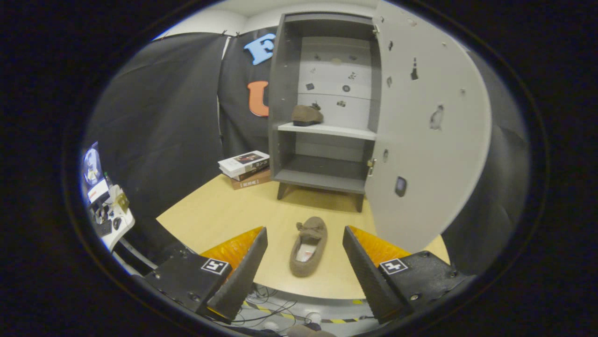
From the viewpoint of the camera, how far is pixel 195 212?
1.651ft

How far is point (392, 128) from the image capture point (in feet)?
1.02

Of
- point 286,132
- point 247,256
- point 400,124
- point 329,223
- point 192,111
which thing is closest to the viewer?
point 247,256

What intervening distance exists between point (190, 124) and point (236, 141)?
39.5 centimetres

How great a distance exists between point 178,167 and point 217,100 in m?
0.64

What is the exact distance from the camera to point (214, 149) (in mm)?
1022

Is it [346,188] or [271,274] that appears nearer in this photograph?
[271,274]

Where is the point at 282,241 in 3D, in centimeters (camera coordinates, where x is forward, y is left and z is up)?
(42.3, 6.5, -23.3)

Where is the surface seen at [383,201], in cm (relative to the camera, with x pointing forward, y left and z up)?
(33.9, -19.6, -7.6)

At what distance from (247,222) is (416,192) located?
51.0 cm

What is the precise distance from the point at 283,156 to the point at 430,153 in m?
0.54

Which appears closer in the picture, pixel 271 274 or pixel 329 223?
pixel 271 274

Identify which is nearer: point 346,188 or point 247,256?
point 247,256

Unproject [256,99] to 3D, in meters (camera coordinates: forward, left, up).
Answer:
(0.855, 0.313, 0.557)

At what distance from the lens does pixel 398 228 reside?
233 mm

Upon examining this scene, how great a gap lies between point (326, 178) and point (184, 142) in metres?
0.99

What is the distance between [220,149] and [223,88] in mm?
552

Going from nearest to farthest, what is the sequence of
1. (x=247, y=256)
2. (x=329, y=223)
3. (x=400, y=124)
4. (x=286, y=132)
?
(x=247, y=256), (x=400, y=124), (x=329, y=223), (x=286, y=132)

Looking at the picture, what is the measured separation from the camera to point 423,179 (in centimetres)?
18.3

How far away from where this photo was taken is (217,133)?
1.00 metres

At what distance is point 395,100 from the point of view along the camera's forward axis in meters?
0.27

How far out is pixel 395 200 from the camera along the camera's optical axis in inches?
10.62

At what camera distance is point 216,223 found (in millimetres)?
470
